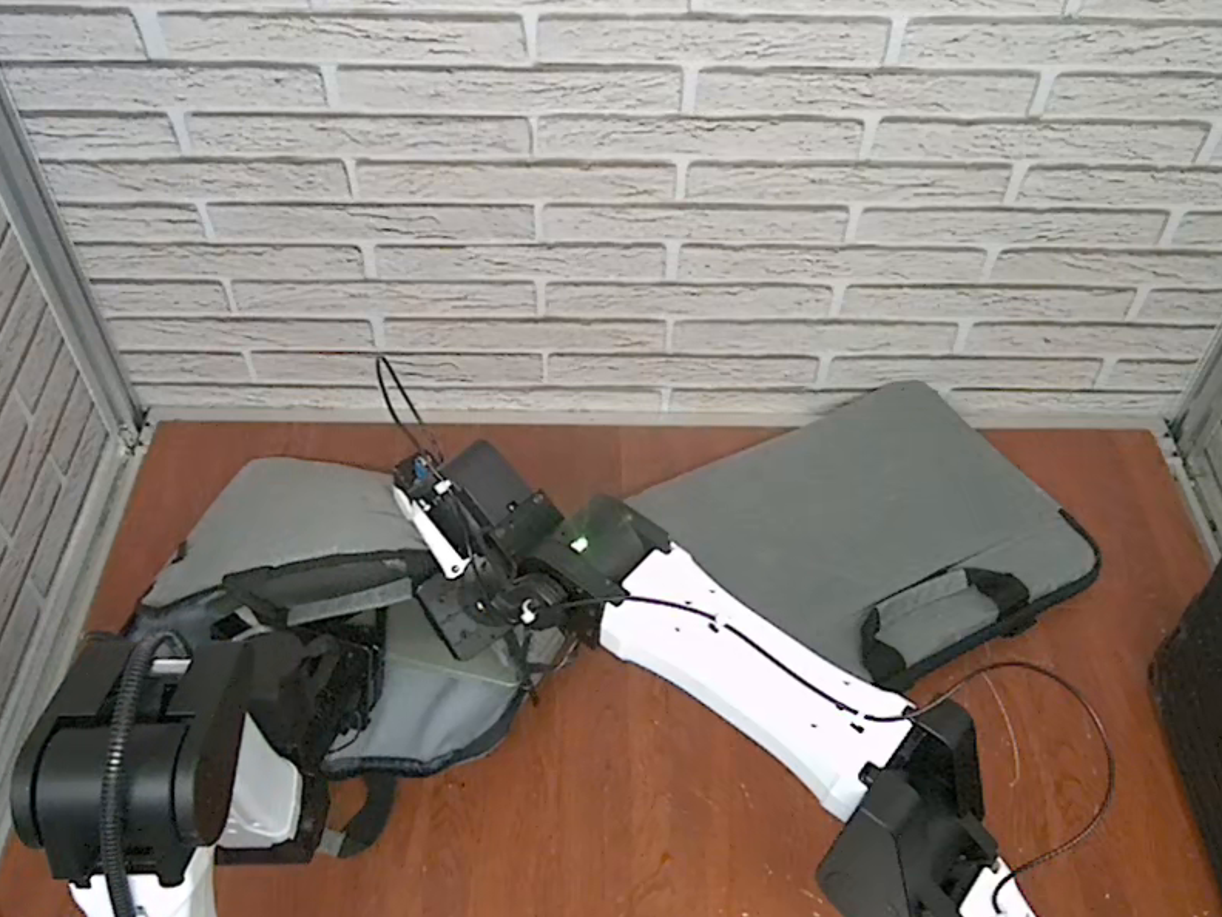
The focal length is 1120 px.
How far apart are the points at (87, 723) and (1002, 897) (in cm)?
51.0
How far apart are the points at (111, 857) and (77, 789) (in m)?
0.038
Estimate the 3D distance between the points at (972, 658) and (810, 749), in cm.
49.4
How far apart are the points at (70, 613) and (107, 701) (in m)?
0.599
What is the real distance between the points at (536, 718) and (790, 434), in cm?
41.5
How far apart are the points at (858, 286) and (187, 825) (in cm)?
85.6
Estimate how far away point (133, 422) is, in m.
1.249
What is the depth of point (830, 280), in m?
1.137
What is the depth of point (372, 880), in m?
0.903
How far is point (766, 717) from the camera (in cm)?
62.3
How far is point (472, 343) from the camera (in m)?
1.196
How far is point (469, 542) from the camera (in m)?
0.717
